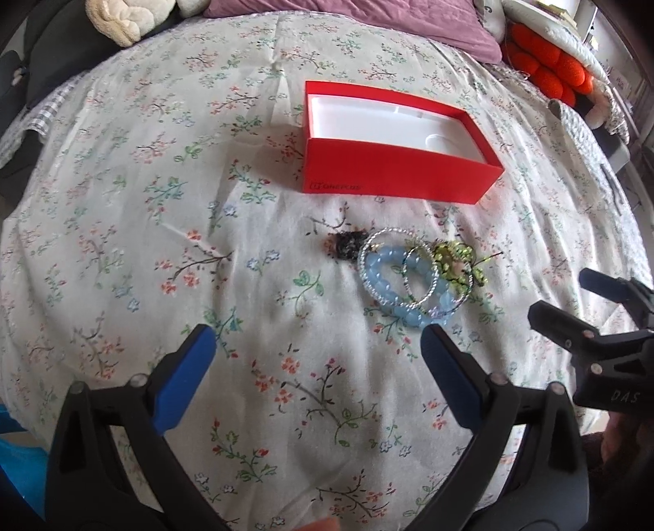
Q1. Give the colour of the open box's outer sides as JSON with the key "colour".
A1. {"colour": "red"}

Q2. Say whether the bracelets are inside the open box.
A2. No, they're on the bedspread.

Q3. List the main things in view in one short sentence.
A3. An open box, a pile of bracelets, a floral bedspread, a pillow, soft toys and black gripper jaws are in view.

Q4. How far does the spot at pixel (248, 350) lie from the point of view of this shot? Report lengths in millimetres. Tell me briefly.
A4. About 146mm.

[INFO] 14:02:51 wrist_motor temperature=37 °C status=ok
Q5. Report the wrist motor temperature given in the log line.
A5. 37 °C

